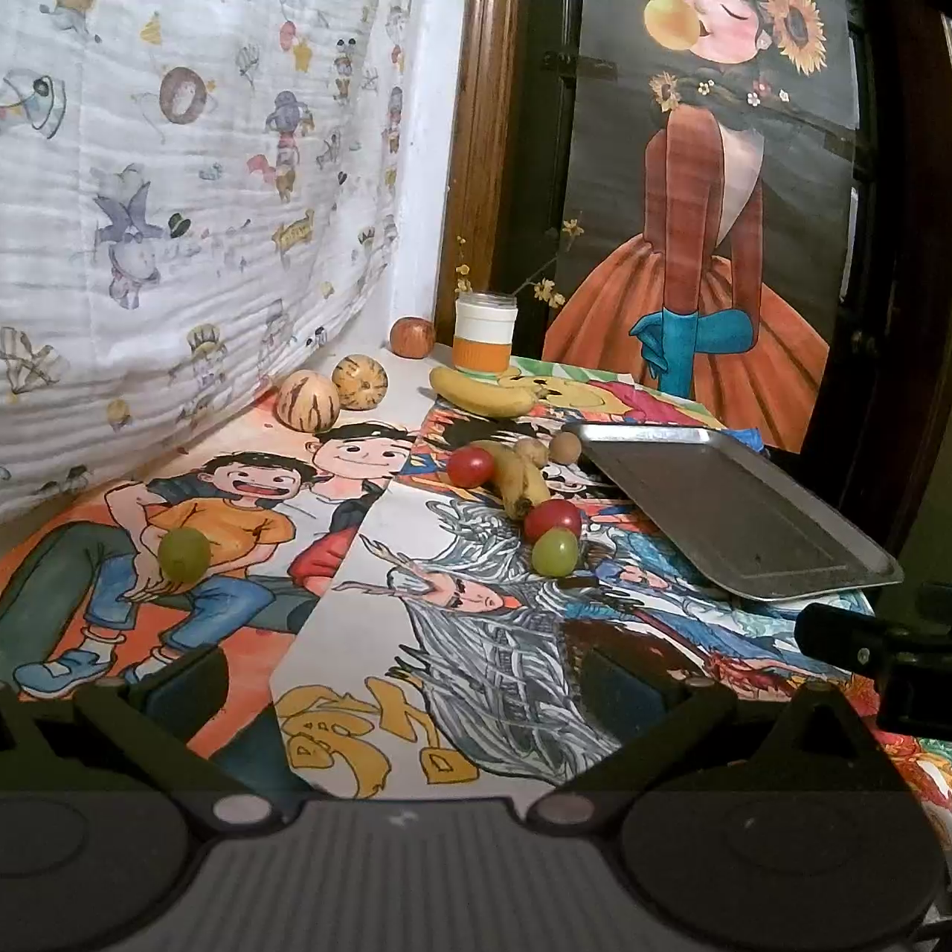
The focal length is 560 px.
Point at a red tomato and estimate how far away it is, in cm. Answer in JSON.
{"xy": [552, 519], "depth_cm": 29.2}
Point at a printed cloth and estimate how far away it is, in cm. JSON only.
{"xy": [65, 224], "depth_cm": 18.3}
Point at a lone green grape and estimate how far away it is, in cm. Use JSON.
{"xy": [184, 555], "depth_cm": 23.4}
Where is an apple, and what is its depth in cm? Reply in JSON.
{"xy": [412, 337], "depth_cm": 73.6}
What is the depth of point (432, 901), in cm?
4.4
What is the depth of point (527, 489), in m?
0.314
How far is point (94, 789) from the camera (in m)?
0.056
